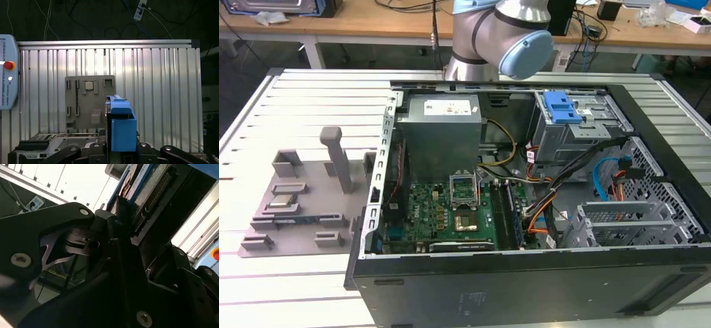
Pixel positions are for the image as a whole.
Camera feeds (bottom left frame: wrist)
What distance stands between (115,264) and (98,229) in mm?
32

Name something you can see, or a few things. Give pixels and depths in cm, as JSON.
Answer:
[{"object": "disk", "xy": [150, 177], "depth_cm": 13.0}]

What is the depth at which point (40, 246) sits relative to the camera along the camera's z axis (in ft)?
0.293

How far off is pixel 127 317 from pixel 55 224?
0.052 metres

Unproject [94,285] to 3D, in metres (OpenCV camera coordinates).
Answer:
(-0.006, 0.014, 0.079)

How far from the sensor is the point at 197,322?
73 mm

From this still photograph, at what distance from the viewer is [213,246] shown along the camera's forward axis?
1.976 feet

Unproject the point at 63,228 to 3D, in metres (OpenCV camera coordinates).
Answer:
(-0.021, -0.008, 0.096)

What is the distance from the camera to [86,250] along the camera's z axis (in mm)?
113

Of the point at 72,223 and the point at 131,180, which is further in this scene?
the point at 131,180

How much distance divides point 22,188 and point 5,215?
290mm

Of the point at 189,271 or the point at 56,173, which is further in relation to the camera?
the point at 56,173

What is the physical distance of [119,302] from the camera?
0.238ft

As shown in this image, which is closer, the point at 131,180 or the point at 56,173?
the point at 131,180

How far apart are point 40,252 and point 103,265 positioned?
3.2cm

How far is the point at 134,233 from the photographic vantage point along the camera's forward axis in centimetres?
12.3

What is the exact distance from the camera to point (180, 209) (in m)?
0.109

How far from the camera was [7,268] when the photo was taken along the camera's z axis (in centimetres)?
6.8
